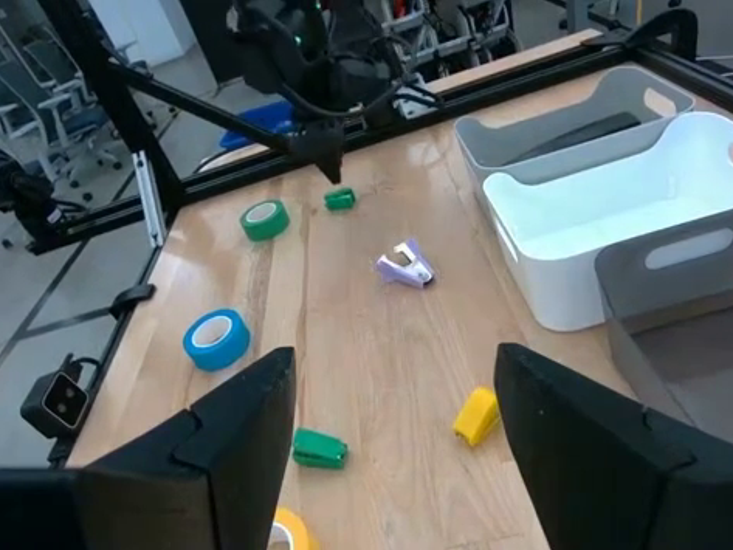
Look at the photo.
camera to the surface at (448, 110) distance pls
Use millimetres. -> It's roughly 756 mm from the lens.
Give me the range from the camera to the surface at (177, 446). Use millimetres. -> It's about 61 mm away.
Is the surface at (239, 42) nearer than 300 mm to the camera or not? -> no
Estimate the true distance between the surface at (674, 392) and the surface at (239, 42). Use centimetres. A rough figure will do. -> My estimate is 45 cm.
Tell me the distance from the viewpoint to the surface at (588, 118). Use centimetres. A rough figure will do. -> Approximately 56 cm.
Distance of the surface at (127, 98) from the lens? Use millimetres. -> The depth is 699 mm.
